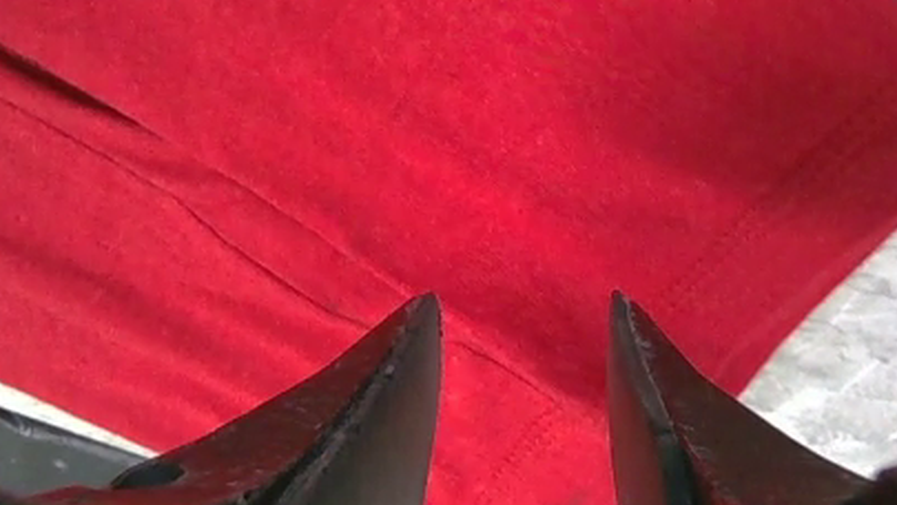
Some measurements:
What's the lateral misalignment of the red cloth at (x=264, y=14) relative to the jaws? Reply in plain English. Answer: Lining my fingers up with the red cloth takes a sideways move of 59 millimeters to the left.
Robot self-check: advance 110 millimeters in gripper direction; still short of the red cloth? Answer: no
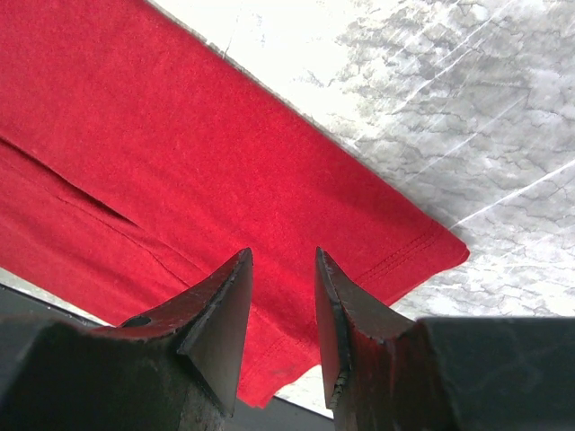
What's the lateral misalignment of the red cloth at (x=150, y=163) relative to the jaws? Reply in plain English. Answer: Lining my fingers up with the red cloth takes a sideways move of 78 millimeters to the left.
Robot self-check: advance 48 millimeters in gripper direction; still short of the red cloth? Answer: yes
